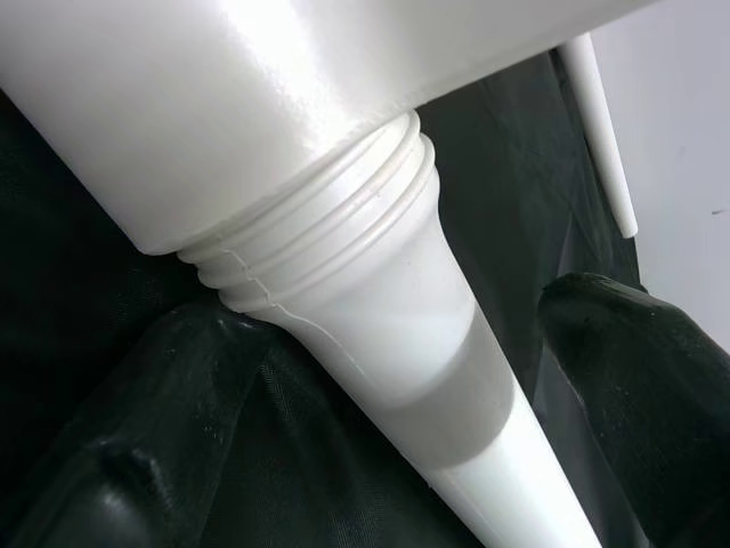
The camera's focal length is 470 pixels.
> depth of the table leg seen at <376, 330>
8.1cm
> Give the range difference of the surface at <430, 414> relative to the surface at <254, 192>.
3.6cm
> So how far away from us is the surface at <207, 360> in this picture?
6.8cm
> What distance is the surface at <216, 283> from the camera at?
7.4cm
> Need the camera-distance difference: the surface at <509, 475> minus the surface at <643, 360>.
4.2cm
